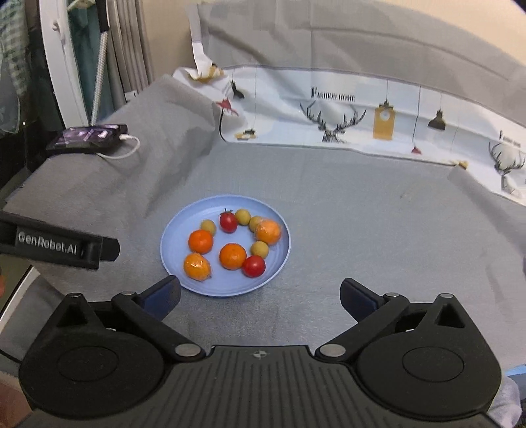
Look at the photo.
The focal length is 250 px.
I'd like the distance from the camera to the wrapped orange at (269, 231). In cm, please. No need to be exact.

Roughly 36 cm.

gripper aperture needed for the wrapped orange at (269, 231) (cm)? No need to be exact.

About 4 cm across.

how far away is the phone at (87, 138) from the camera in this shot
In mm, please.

324 mm from the camera.

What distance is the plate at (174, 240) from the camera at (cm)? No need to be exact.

About 37 cm from the camera.

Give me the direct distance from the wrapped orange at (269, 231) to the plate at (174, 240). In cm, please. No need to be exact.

Roughly 15 cm.

